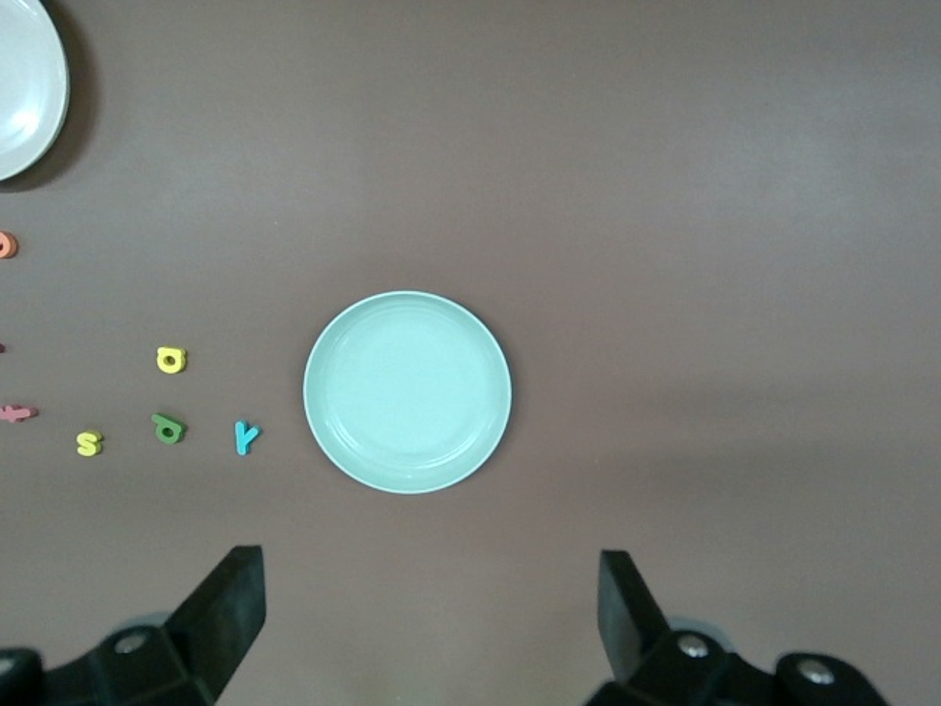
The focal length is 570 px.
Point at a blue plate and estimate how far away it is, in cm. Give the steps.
Position in the image: (406, 375)
Endpoints: (334, 319), (480, 465)
Size in the image = √((480 − 334)² + (465 − 319)²) = 206 px
Real size ≈ 19.9 cm
Depth = focal length × real size ÷ size in the image = 570 × 19.9 ÷ 206 = 55.1 cm
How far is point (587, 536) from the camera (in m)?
0.594
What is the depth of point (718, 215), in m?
0.540
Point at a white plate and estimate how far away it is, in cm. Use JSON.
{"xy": [34, 72], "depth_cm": 51.5}
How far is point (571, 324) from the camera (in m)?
0.558
